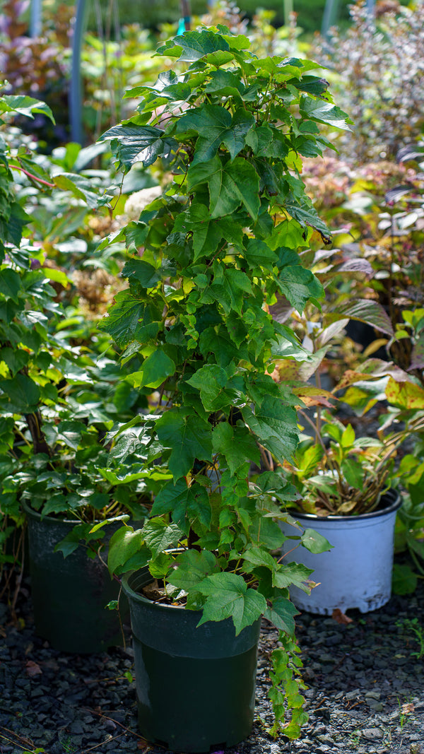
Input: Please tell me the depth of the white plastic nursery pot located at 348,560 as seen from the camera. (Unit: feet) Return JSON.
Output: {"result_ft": 7.4}
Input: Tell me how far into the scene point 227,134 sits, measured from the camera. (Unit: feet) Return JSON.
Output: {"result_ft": 5.4}
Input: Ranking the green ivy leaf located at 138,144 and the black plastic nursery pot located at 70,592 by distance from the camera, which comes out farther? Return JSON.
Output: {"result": "black plastic nursery pot"}
